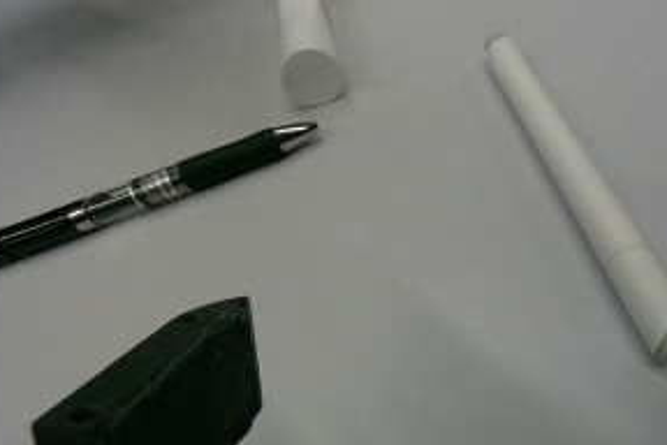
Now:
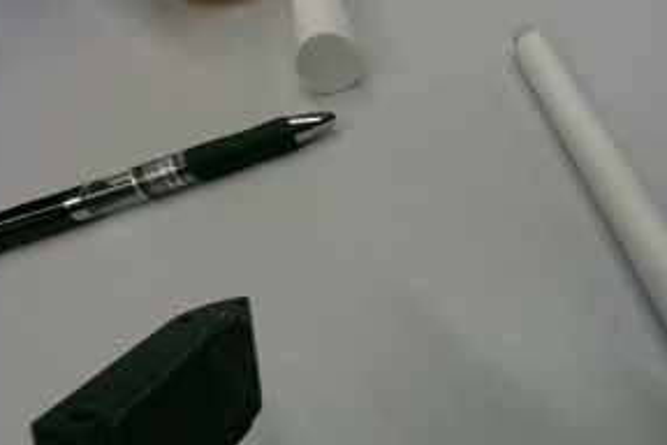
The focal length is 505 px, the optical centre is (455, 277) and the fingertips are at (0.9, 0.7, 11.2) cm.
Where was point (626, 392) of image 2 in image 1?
[583, 366]
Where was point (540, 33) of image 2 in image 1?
[509, 39]
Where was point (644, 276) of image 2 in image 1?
[602, 258]
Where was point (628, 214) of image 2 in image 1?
[587, 201]
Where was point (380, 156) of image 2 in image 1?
[360, 161]
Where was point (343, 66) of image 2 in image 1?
[326, 80]
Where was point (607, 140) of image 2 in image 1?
[570, 134]
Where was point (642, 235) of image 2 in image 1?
[599, 219]
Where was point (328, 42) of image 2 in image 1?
[312, 58]
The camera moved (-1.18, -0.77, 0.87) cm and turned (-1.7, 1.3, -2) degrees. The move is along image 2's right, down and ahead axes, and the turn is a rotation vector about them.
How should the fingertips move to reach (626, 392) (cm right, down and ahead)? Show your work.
In image 1: (583, 366)
Lens distortion: small
With the camera's turn undone = (583, 366) rotated by (1.7, -1.3, 2) degrees = (567, 354)
Disparity in x = 567 - 626 = -59 px
Pixels from centre = 567 - 455 = 112 px
Depth = (focal length × move right - pixels from centre × move ahead) / disparity = (505 × (-1.18) - 112 × 0.87) / (-59) = (-595.9 - 97.44) / (-59) = -693.34 / (-59) = 11.8 cm
Right of the camera = (x - centre x) × depth / focal length = (626 - 455) × 11.8 / 505 = 4.0 cm
Down from the camera = (y - centre y) × depth / focal length = (392 - 277) × 11.8 / 505 = 2.7 cm
Offset = (right, down, depth) - fingertips = (4.0, 2.7, 11.8) - (0.9, 0.7, 11.2) = (3.1, 2.0, 0.6) cm
Is that point where the fingertips would close? no
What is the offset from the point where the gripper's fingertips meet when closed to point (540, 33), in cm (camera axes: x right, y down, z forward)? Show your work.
In image 1: (509, 39)
Lens distortion: small
With the camera's turn undone = (509, 39) rotated by (1.7, -1.3, 2) degrees = (507, 23)
Disparity in x = 507 - 540 = -33 px
Pixels from centre = 507 - 455 = 52 px
Depth = (focal length × move right - pixels from centre × move ahead) / disparity = (505 × (-1.18) - 52 × 0.87) / (-33) = (-595.9 - 45.24) / (-33) = -641.14 / (-33) = 19.4 cm
Right of the camera = (x - centre x) × depth / focal length = (540 - 455) × 19.4 / 505 = 3.3 cm
Down from the camera = (y - centre y) × depth / focal length = (33 - 277) × 19.4 / 505 = -9.4 cm
Offset = (right, down, depth) - fingertips = (3.3, -9.4, 19.4) - (0.9, 0.7, 11.2) = (2.4, -10.1, 8.2) cm
Is that point where the fingertips would close? no
